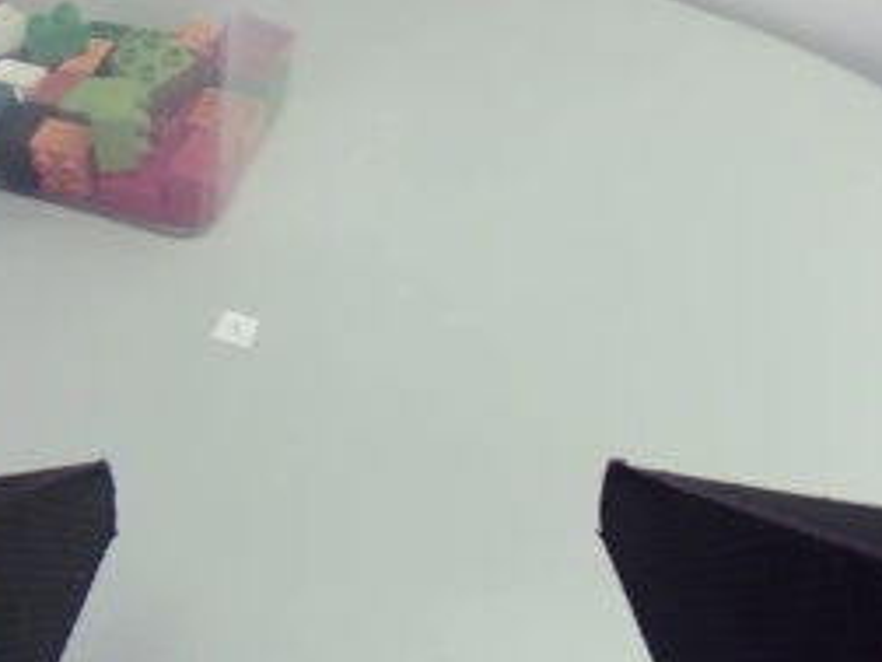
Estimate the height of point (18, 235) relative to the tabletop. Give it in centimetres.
about 0.0 cm
